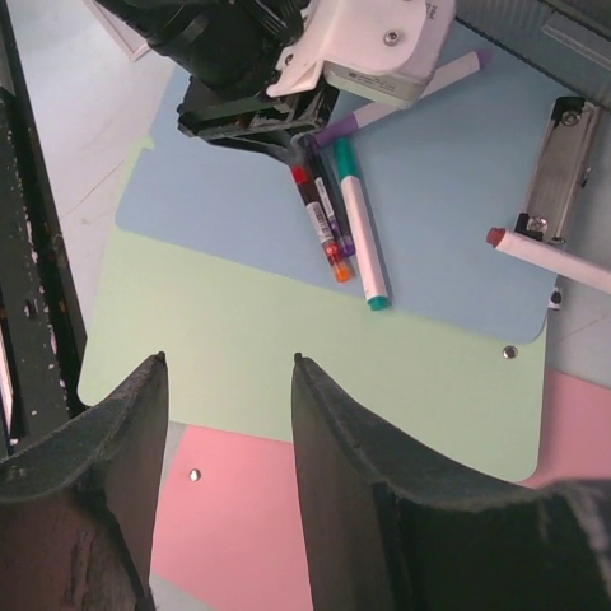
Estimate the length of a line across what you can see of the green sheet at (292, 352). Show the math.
Physical size ≈ 30.8 cm
Edge pixels: (94, 314), (540, 401)
Size in pixels = sqrt((540 - 94)^2 + (401 - 314)^2) = 454 px
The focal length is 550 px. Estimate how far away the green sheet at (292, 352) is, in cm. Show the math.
Depth = focal length * physical size / size in pixels = 550 * 30.8 / 454 = 37.3 cm
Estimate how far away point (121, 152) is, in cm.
44.8
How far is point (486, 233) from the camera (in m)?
0.340
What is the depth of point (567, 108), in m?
0.335
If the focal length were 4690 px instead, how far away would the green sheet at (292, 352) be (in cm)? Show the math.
Depth = focal length * physical size / size in pixels = 4690 * 30.8 / 454 = 318.2 cm
